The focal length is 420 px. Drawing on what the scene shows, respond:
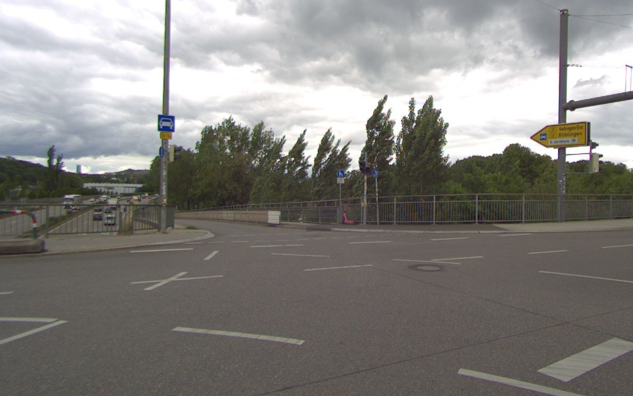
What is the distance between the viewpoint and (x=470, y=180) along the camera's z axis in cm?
2941

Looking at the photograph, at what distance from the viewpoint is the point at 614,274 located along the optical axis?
7.40m

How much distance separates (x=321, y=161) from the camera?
30.7m

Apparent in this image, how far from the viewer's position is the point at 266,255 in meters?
9.86

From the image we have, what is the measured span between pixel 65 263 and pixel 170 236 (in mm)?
4797

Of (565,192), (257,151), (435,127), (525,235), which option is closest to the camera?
(525,235)

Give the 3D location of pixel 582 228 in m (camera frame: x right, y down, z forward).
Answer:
(10.49, 1.16, 15.94)

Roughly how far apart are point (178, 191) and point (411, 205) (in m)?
64.2

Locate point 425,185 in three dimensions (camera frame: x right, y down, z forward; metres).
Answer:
(5.29, -0.61, 19.94)

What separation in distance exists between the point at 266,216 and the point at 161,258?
17.6 m

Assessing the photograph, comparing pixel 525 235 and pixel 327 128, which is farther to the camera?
pixel 327 128

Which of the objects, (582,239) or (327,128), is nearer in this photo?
(582,239)

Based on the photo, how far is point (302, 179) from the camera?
117 feet

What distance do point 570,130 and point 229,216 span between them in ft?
85.0

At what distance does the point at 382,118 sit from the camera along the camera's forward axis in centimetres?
2537

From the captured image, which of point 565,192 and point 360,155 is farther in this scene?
point 565,192

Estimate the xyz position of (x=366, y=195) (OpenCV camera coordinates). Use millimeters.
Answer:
(2549, -137, 20979)

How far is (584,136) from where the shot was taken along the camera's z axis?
19.0 m

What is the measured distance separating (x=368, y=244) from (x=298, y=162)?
24791 mm

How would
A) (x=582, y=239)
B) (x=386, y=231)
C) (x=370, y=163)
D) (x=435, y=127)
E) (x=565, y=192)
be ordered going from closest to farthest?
(x=582, y=239)
(x=386, y=231)
(x=435, y=127)
(x=370, y=163)
(x=565, y=192)

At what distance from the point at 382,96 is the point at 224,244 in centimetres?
1605

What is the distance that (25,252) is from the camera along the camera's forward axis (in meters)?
10.1

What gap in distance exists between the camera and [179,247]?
11314 mm
